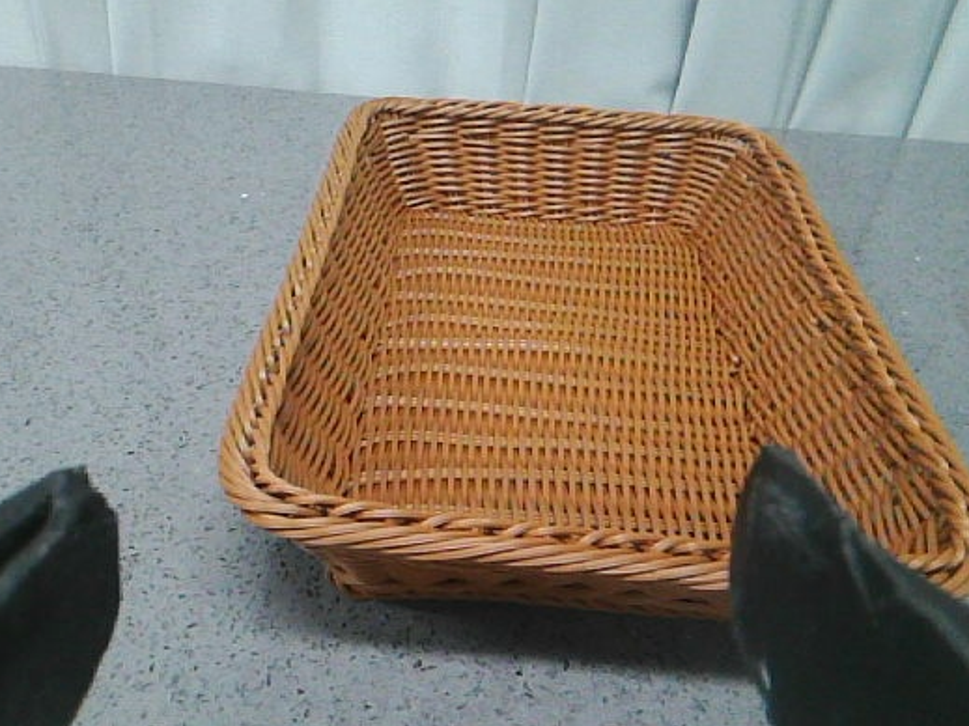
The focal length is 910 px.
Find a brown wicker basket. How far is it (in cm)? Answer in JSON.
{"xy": [320, 517], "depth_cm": 26.2}
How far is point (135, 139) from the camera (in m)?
0.614
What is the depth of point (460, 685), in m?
0.298
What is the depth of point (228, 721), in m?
0.283
